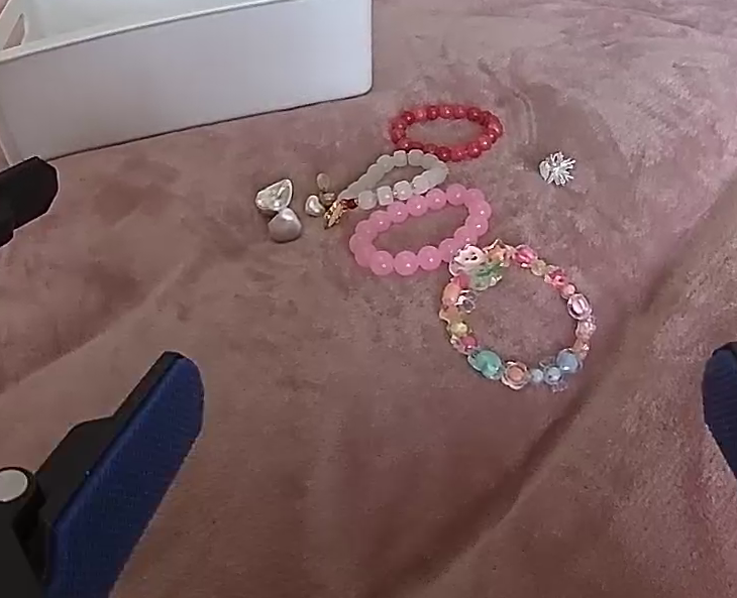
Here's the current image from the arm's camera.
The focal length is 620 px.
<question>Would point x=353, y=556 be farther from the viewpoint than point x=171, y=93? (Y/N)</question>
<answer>N.</answer>
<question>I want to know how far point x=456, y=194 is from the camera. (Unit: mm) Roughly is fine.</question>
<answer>344 millimeters.</answer>
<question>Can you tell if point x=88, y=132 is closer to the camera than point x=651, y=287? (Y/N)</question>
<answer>N.</answer>
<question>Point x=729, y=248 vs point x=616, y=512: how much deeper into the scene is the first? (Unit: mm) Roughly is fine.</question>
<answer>73 millimeters.</answer>
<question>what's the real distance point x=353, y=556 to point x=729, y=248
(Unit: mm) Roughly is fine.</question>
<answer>237 millimeters.</answer>
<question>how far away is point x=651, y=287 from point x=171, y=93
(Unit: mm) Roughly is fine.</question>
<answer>335 millimeters.</answer>
